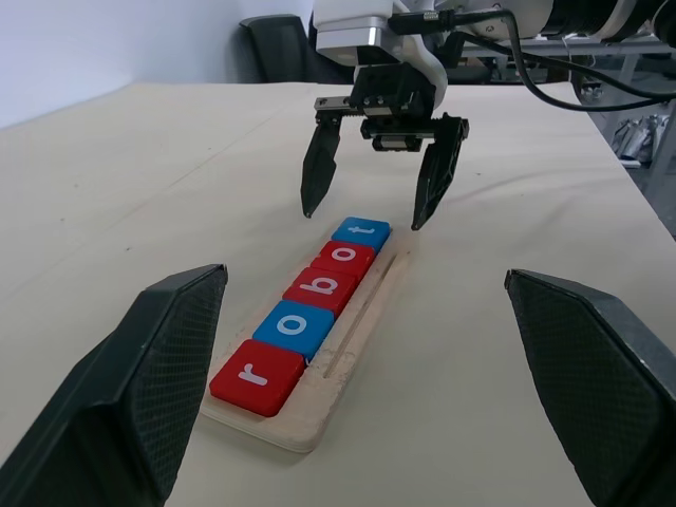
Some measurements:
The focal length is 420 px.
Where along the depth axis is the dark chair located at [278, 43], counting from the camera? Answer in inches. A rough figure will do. Approximately 44 inches
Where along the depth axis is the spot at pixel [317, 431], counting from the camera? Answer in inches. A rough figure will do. Approximately 7 inches
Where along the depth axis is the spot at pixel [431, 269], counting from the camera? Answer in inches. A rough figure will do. Approximately 11 inches
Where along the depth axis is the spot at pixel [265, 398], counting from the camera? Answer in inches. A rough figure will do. Approximately 7 inches
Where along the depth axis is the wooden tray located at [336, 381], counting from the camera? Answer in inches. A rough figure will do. Approximately 7 inches
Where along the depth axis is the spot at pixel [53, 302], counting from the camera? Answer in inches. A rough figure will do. Approximately 10 inches
